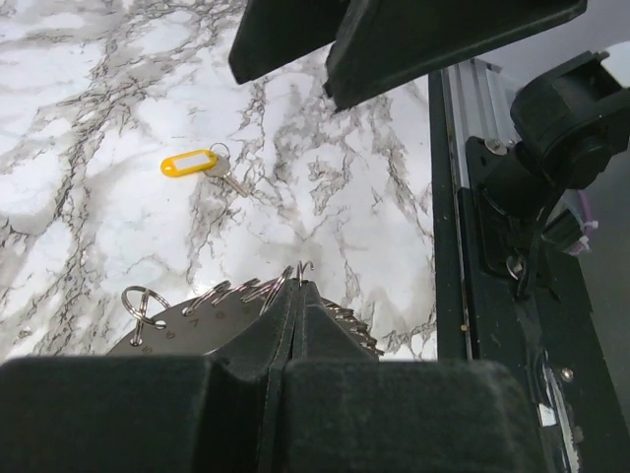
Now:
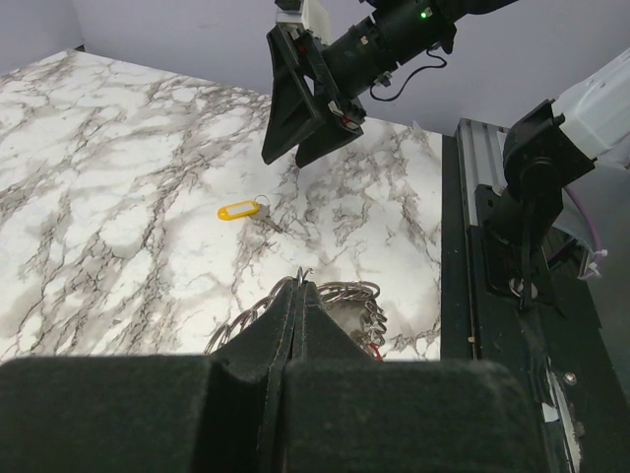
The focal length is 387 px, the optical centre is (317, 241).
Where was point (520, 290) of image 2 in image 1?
[517, 271]
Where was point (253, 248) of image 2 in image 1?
[211, 218]
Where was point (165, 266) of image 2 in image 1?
[92, 246]
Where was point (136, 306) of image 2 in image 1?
[53, 309]
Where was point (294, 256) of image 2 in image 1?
[265, 229]
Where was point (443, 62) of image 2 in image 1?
out of view
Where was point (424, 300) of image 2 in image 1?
[418, 284]
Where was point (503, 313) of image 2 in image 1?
[499, 298]
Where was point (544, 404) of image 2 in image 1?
[542, 405]
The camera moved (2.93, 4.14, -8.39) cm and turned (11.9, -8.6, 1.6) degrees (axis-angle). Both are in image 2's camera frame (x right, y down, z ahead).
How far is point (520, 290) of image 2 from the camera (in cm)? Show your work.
In image 1: (517, 271)
Lens distortion: small
With the camera's turn undone = (517, 271) rotated by (-11.9, 8.6, -1.6) degrees = (610, 354)
Shift in x = 610 − 520 = 90 px
Pixels from centre = 610 − 317 = 293 px
Depth = (focal length × move right − pixels from centre × move ahead) ÷ shift = (387 × 2.93 − 293 × (-8.39)) ÷ 90 = (1133.91 − (-2458.27)) ÷ 90 = 3592.18 ÷ 90 = 39.9 cm
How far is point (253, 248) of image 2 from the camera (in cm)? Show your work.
In image 1: (211, 218)
Lens distortion: small
With the camera's turn undone = (211, 218) rotated by (-11.9, 8.6, -1.6) degrees = (271, 301)
Shift in y = 301 − 248 = 53 px
Pixels from centre = 301 − 241 = 60 px
Depth = (focal length × move down − pixels from centre × move ahead) ÷ shift = (387 × 4.14 − 60 × (-8.39)) ÷ 53 = (1602.18 − (-503.4)) ÷ 53 = 2105.58 ÷ 53 = 39.7 cm
